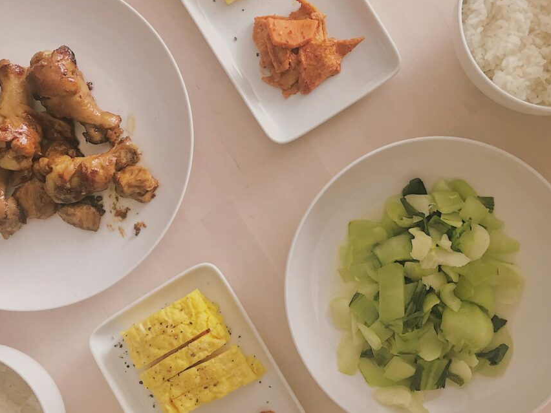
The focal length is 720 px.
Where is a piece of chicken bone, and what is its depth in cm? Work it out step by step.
Pixel: (12, 123)
Endpoints: (12, 64), (12, 170)
Size in pixels = 170 - 64 = 106 px
Actual size ~ 8.7 cm
Distance = focal length * actual size / size in pixels = 720 * 8.7 / 106 = 59.1 cm
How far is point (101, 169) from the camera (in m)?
0.59
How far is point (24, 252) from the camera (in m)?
0.62
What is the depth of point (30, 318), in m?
0.64
